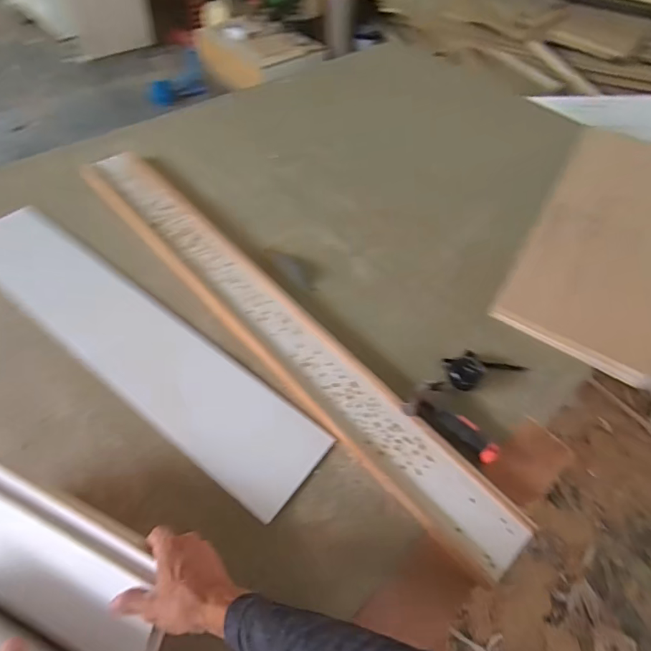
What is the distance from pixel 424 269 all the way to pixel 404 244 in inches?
3.00

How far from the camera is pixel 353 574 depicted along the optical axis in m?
0.604

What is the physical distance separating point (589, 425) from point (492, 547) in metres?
1.143

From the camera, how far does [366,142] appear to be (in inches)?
48.03

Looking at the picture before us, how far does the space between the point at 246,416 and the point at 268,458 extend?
0.074 metres

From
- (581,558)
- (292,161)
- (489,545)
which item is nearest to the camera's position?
(489,545)

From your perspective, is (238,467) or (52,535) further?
(238,467)

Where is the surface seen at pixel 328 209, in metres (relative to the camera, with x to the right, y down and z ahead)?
(0.006, -0.266, 0.997)

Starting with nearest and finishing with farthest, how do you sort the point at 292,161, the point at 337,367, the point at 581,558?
the point at 337,367 → the point at 292,161 → the point at 581,558

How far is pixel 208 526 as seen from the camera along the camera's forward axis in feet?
1.902

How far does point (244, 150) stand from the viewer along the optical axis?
115.9 centimetres

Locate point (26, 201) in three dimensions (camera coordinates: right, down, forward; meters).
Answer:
(-0.667, -0.278, 0.970)

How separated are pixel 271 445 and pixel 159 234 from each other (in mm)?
506

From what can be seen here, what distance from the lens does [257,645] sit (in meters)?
0.393

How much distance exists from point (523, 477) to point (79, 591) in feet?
1.978

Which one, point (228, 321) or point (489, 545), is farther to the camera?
point (228, 321)

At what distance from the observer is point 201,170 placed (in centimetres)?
107.4

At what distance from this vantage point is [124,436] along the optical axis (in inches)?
26.33

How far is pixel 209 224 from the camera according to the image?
3.052 ft

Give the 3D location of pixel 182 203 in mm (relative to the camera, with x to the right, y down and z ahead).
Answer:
(-316, -268, 959)

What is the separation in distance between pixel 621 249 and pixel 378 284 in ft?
1.765

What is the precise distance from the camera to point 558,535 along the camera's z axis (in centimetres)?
135.2

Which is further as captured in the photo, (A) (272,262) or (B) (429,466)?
(A) (272,262)
